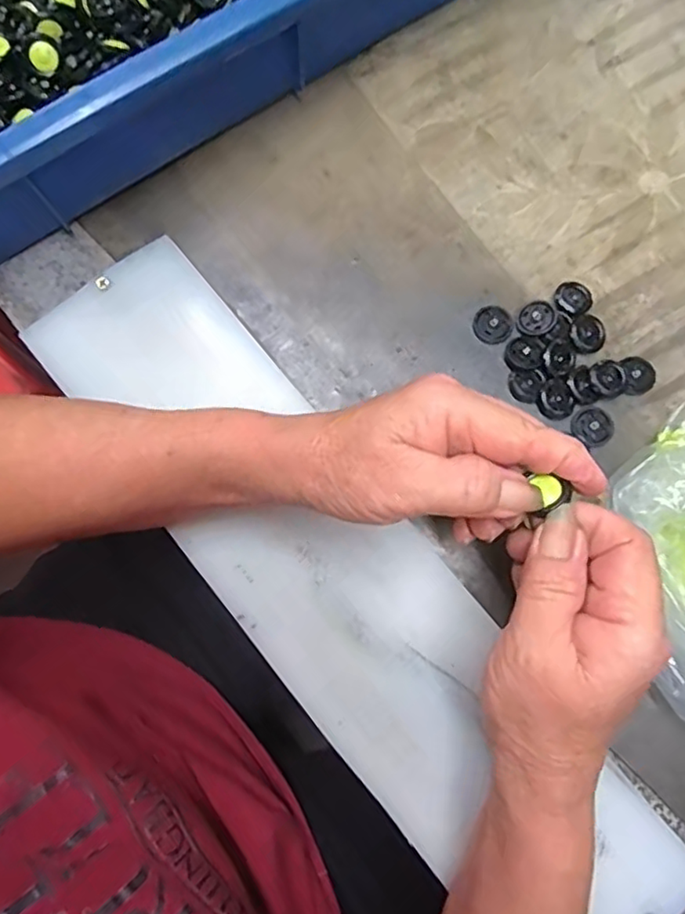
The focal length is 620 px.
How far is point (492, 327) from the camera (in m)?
0.323
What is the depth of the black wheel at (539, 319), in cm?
32.4
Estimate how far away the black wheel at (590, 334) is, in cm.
32.4
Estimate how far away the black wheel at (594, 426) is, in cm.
31.6
